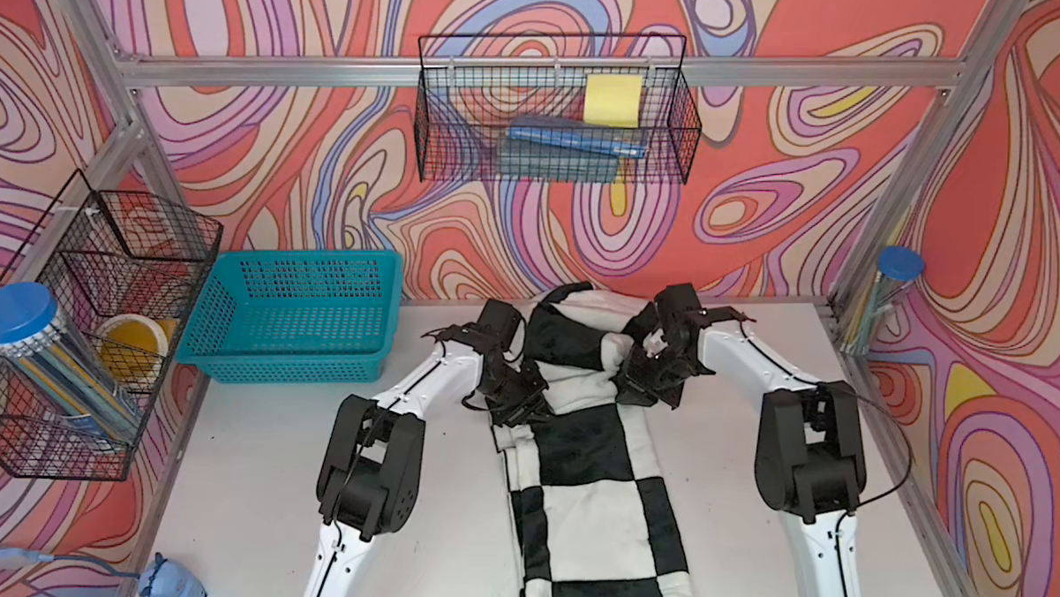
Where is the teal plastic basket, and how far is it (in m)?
(274, 317), 1.209 m
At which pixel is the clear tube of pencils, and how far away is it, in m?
(898, 268), 1.054 m
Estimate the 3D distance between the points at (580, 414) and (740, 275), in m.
0.45
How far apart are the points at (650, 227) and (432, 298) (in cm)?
43.0
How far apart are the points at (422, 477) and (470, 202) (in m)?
0.57
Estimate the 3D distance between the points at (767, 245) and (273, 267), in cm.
89.8
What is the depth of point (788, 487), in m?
0.65
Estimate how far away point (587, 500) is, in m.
0.96
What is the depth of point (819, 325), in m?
1.21
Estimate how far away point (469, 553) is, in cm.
91.3
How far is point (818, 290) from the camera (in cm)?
126.7
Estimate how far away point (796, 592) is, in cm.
70.2
